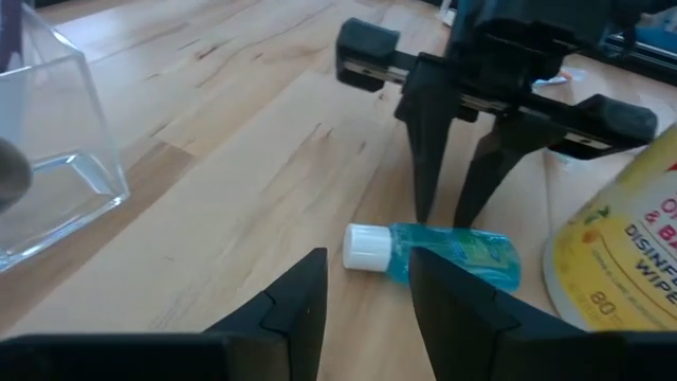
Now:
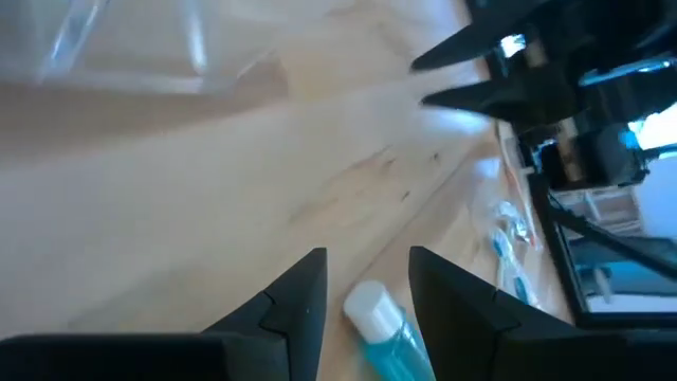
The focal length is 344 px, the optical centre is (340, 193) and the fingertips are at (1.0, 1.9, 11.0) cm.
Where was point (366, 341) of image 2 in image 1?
[383, 271]
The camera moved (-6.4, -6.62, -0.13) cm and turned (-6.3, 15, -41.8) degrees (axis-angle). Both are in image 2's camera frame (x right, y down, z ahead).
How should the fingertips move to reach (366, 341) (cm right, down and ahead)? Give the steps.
In image 1: (383, 271)
Lens distortion: small
With the camera's turn undone = (383, 271) rotated by (6.3, -15, 41.8) degrees = (250, 213)
Disparity in y = 213 − 341 = -128 px
Pixels from centre = 213 − 193 = 20 px
Depth = (focal length × move down − pixels from centre × move ahead) / disparity = (344 × (-6.62) − 20 × (-0.13)) / (-128) = (-2277.28 − (-2.6)) / (-128) = -2274.68 / (-128) = 17.8 cm
Right of the camera = (x − centre x) × depth / focal length = (366 − 340) × 17.8 / 344 = 1.3 cm
Down from the camera = (y − centre y) × depth / focal length = (341 − 193) × 17.8 / 344 = 7.7 cm
From the fingertips = (right, down, depth) − fingertips = (1.3, 7.7, 17.8) − (1.0, 1.9, 11.0) = (0.3, 5.8, 6.8) cm
If I closed now, would that point be between the fingertips? no
